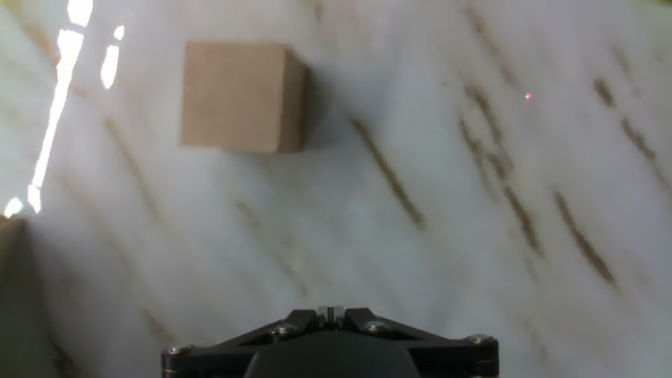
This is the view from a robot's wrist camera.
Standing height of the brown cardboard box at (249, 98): 6.0 centimetres.
